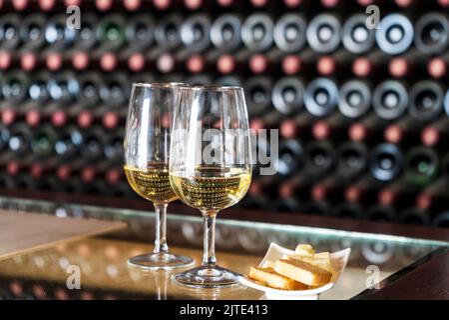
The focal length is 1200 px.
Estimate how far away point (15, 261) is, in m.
1.110
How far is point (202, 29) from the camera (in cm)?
217.6
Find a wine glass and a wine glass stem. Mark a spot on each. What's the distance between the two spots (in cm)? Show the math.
Wine glass: pixel (211, 166), depth ≈ 104.7 cm
Wine glass stem: pixel (209, 239), depth ≈ 112.1 cm
Offset across the image ≈ 6.9 cm
Depth offset = 112.1 − 104.7 = 7.4 cm
Total distance = √(offset across the image² + depth offset²) = √(6.9² + 7.4²) = 10.1 cm
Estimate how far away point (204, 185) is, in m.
1.049
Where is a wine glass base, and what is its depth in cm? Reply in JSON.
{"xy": [207, 278], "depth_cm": 105.3}
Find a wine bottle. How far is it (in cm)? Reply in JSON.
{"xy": [394, 34], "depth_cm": 194.5}
